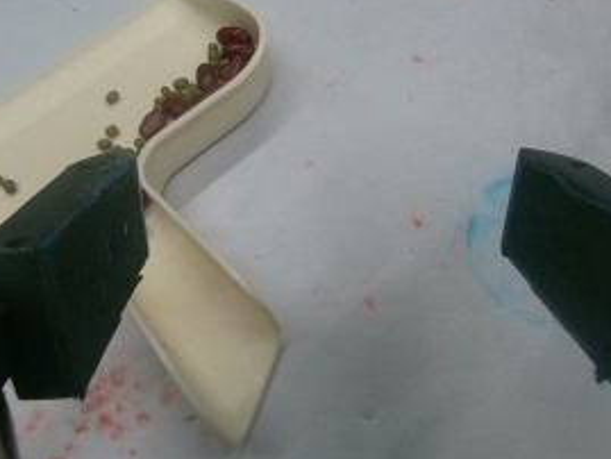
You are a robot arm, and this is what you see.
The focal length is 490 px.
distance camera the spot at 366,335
Around 13.3 cm
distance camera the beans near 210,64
Around 19.4 cm
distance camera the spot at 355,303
Around 13.9 cm
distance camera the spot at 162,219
Around 16.2 cm
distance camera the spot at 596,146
Around 15.2 cm
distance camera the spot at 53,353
Around 7.3 cm
